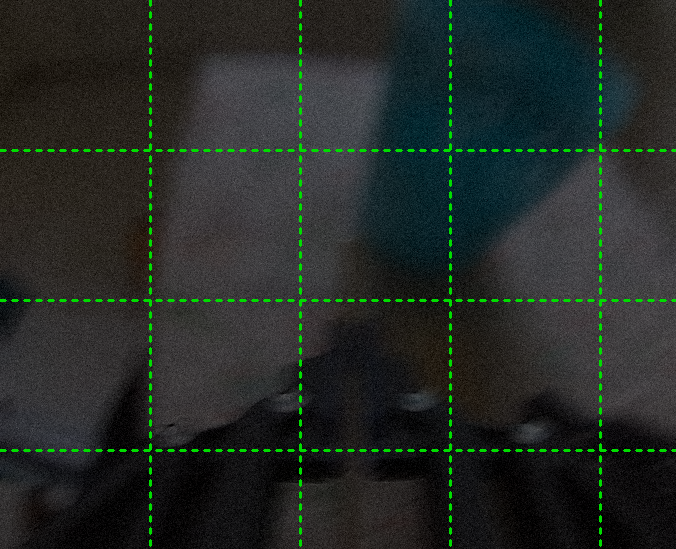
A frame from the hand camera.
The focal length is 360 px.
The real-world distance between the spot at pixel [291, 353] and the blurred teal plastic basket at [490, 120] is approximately 159 millimetres.
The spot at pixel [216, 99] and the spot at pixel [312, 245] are 175 millimetres apart.
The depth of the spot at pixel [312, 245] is 243 millimetres.
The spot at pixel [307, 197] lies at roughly 261 millimetres from the camera.
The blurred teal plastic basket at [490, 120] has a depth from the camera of 124 millimetres.
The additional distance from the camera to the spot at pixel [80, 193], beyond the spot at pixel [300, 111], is 400 millimetres.
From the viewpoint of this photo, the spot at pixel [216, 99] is 293 millimetres away.
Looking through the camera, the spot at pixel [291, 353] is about 206 millimetres away.
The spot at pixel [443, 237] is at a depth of 201 millimetres.
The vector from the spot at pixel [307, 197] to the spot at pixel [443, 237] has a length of 108 millimetres.
